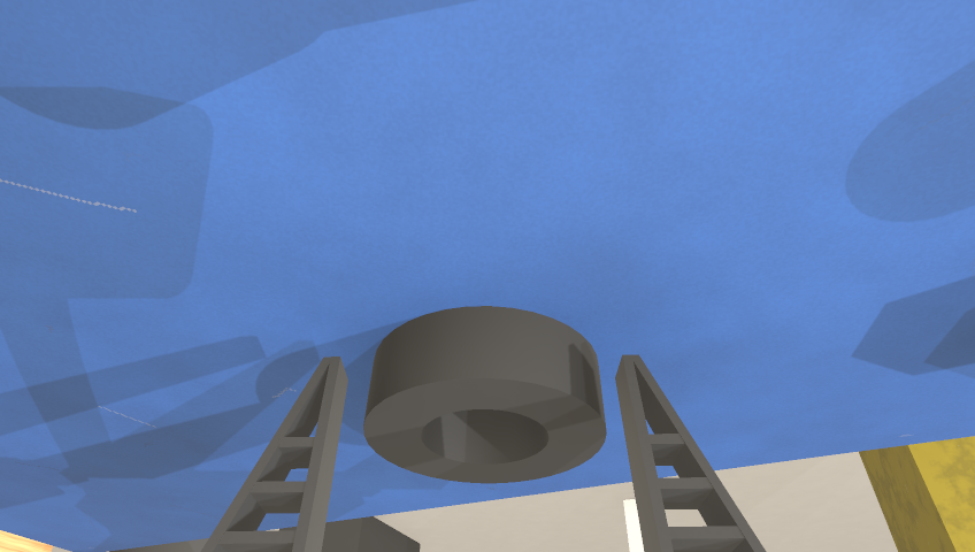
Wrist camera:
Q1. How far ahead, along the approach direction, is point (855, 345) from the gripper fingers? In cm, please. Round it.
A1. 1

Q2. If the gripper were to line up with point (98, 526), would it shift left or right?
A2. left

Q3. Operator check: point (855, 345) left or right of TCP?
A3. right

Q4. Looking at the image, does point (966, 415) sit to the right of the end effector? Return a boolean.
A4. true

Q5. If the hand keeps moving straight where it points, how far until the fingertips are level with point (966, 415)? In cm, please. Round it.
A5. 1

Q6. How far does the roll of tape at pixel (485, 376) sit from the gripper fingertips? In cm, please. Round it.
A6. 1

